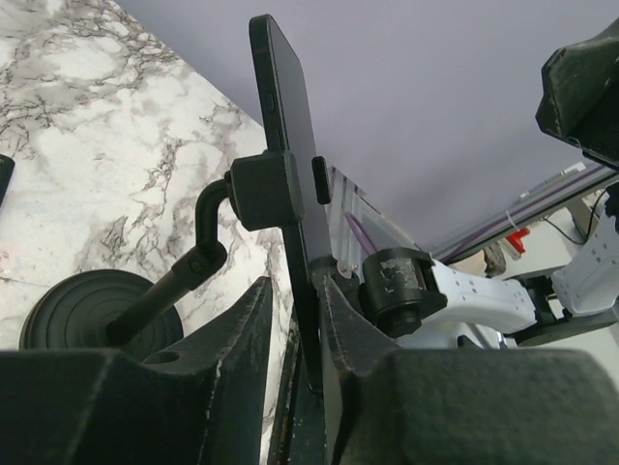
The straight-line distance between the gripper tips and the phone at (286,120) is 6.3 cm.
